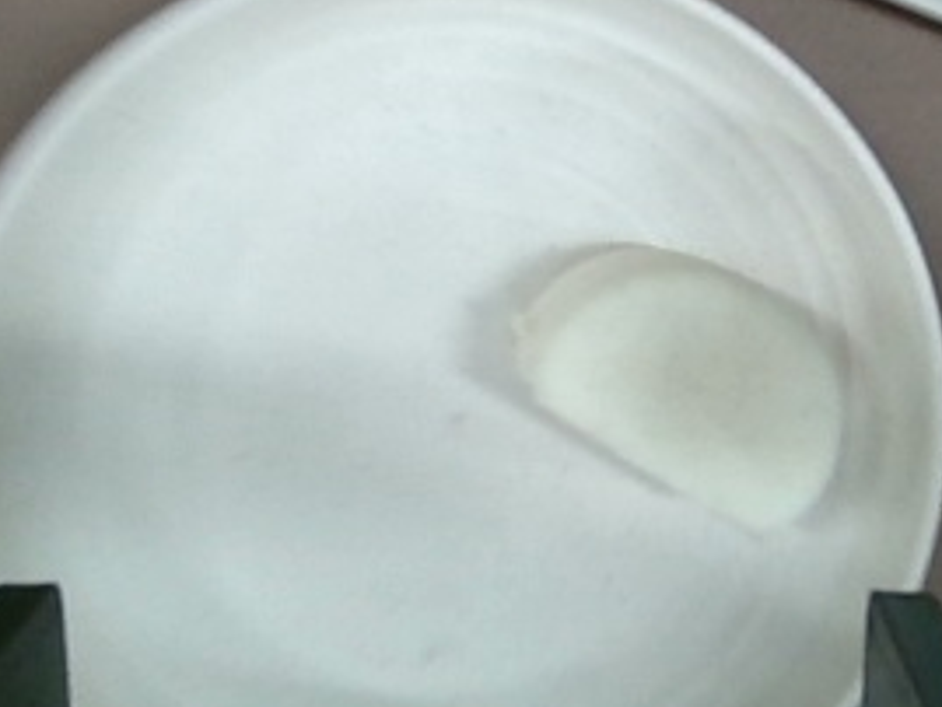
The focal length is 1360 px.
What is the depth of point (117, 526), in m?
0.266
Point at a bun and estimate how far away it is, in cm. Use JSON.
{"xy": [684, 383], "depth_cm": 27.6}
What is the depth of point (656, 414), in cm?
27.6
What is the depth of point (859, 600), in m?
0.283
